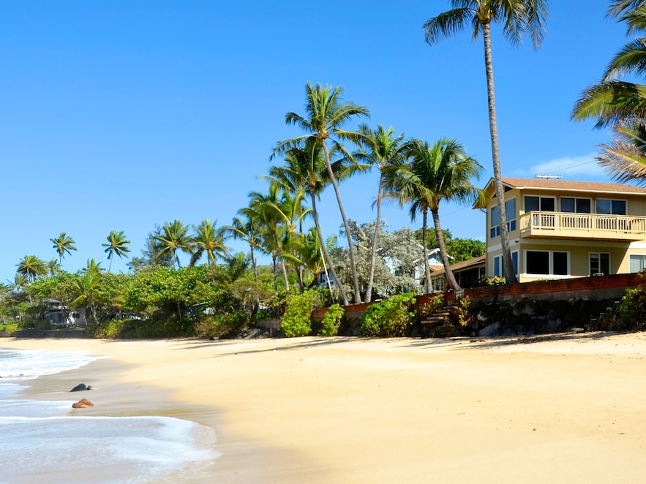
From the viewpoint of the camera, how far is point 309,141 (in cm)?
3455

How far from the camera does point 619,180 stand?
1675 centimetres

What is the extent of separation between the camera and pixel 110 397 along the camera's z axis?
1295cm

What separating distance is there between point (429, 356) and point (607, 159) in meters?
6.22

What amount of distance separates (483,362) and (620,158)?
674 centimetres

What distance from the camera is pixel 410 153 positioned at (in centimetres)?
3080

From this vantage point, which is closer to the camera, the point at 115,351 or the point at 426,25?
the point at 426,25

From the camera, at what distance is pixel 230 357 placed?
76.1 feet

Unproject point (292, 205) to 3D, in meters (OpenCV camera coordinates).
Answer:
(-1.75, -2.04, 39.29)

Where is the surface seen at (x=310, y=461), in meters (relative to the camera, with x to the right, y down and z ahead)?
(-0.11, 1.95, 6.12)

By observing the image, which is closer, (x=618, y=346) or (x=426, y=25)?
(x=618, y=346)

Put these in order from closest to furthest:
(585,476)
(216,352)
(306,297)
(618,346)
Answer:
(585,476), (618,346), (216,352), (306,297)

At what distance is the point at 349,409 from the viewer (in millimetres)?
8853

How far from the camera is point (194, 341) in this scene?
43.5 m

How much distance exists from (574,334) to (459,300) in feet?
18.7

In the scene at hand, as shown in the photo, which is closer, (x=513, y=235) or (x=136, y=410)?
(x=136, y=410)

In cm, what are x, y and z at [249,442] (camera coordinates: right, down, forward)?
(-79, 214, 732)

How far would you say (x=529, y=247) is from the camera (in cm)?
3194

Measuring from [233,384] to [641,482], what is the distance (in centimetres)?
995

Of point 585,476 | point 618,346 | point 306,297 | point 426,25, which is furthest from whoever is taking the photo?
point 306,297

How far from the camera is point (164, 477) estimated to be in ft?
19.0

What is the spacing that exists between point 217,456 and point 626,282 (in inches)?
511

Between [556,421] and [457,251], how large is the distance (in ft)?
167
